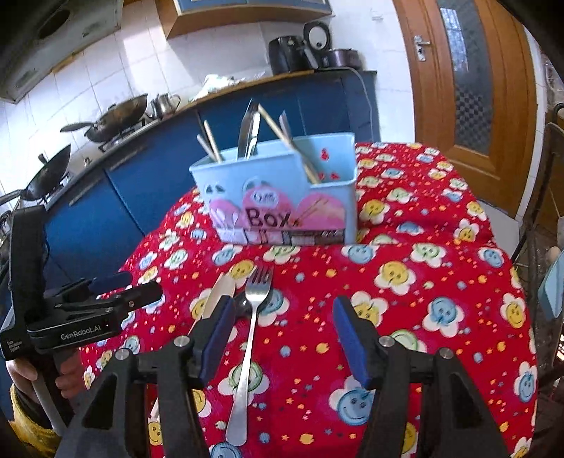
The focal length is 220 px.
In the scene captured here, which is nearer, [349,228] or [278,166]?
[278,166]

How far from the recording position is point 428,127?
100.7 cm

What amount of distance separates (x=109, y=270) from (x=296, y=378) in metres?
0.84

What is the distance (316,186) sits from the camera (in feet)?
0.65

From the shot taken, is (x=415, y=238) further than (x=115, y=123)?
No

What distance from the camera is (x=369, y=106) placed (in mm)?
1162

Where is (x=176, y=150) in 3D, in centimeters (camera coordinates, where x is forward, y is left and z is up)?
(64.3, 37.2, 33.3)

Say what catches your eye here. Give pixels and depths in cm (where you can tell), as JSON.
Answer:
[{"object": "black spoon", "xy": [243, 307], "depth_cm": 19.5}, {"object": "white spoon", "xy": [220, 292]}, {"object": "metal fork", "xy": [250, 334], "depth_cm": 17.5}, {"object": "wooden door", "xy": [468, 70]}, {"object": "light blue utensil box", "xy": [282, 197], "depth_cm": 21.6}, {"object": "red flowered tablecloth", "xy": [405, 299], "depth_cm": 16.1}]

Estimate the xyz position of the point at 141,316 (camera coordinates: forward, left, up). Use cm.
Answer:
(22.5, 18.2, -9.2)

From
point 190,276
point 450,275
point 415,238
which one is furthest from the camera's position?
point 190,276

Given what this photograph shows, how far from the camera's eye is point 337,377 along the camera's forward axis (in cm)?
13.2

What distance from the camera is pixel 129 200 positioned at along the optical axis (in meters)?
0.61

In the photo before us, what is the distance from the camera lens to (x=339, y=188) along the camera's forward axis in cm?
19.6

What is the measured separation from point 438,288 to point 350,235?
4.42 inches

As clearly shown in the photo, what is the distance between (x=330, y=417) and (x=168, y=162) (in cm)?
79.9

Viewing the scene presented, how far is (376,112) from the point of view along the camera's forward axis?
1.23 metres

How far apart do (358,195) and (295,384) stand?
251 mm

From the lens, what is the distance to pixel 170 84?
831 mm
